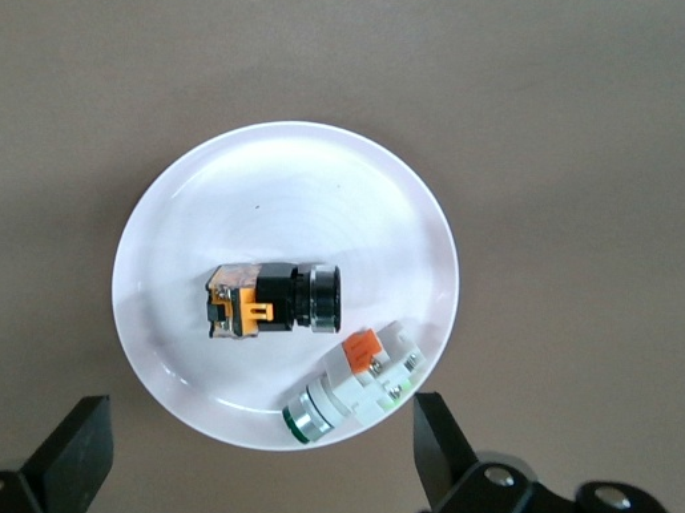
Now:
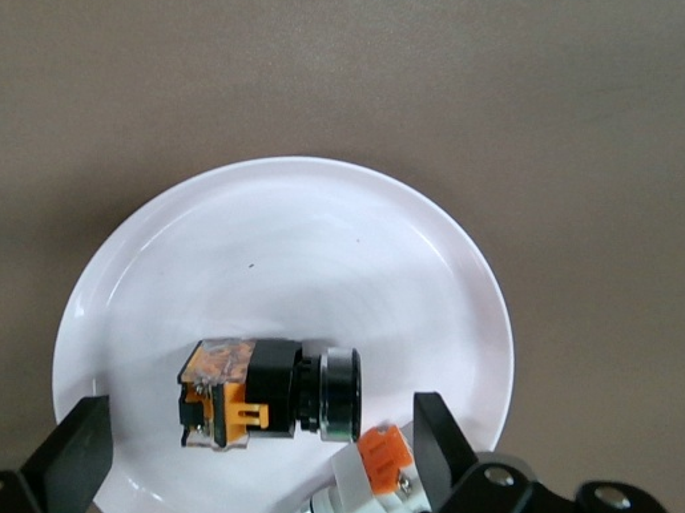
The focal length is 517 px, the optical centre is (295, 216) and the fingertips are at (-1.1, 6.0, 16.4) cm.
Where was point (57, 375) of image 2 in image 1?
[115, 291]
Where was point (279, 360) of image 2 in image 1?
[280, 272]
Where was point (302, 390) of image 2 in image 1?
[297, 294]
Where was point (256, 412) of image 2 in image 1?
[263, 309]
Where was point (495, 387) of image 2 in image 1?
[446, 298]
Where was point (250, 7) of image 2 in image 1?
[251, 9]
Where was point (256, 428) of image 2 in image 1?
[263, 321]
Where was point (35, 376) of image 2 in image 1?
[97, 294]
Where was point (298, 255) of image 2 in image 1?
[293, 198]
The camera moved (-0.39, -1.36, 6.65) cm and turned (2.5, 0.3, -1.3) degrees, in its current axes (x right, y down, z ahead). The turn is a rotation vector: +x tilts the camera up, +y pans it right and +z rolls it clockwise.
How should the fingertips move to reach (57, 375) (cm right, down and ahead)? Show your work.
Same point in image 1: (115, 291)
Lens distortion: small
Corrected for the turn = (115, 291) rotated by (-2.5, -0.3, 1.3) degrees = (109, 310)
Disparity in y = 310 − 375 = -65 px
Pixels from centre = 310 − 216 = 94 px
Depth = (focal length × move down − pixels from centre × move ahead) / disparity = (517 × (-1.36) − 94 × 6.65) / (-65) = (-703.12 − 625.1) / (-65) = -1328.22 / (-65) = 20.4 cm
Right of the camera = (x − centre x) × depth / focal length = (57 − 295) × 20.4 / 517 = -9.4 cm
Down from the camera = (y − centre y) × depth / focal length = (375 − 216) × 20.4 / 517 = 6.3 cm
From the fingertips = (right, down, depth) − fingertips = (-9.4, 6.3, 20.4) − (-1.1, 6.0, 16.4) = (-8.3, 0.3, 4.0) cm
Between the fingers? no
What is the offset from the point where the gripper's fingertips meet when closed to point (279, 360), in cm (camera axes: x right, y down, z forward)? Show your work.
Same point in image 1: (280, 272)
Lens distortion: small
Corrected for the turn = (280, 272) rotated by (-2.5, -0.3, 1.3) degrees = (276, 295)
Disparity in y = 295 − 360 = -65 px
Pixels from centre = 295 − 216 = 79 px
Depth = (focal length × move down − pixels from centre × move ahead) / disparity = (517 × (-1.36) − 79 × 6.65) / (-65) = (-703.12 − 525.35) / (-65) = -1228.47 / (-65) = 18.9 cm
Right of the camera = (x − centre x) × depth / focal length = (279 − 295) × 18.9 / 517 = -0.6 cm
Down from the camera = (y − centre y) × depth / focal length = (360 − 216) × 18.9 / 517 = 5.3 cm
From the fingertips = (right, down, depth) − fingertips = (-0.6, 5.3, 18.9) − (-1.1, 6.0, 16.4) = (0.5, -0.7, 2.5) cm
Between the fingers? no
